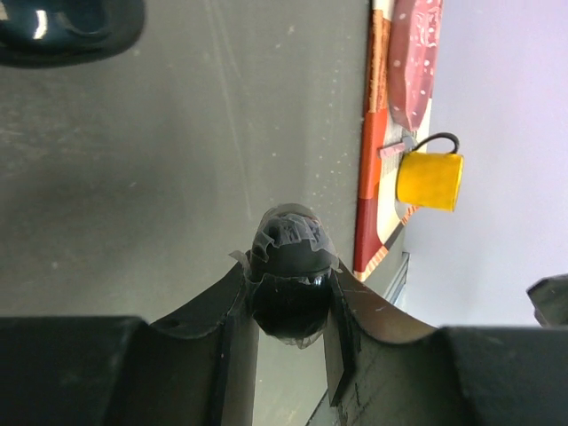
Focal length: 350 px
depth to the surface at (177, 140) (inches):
6.1
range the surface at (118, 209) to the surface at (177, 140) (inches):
1.6
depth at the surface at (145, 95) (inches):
5.3
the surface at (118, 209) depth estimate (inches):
5.3
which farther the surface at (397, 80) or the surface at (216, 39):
surface at (397, 80)
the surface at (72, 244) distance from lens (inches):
4.7
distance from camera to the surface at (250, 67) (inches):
7.4
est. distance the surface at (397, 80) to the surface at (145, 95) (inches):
13.2
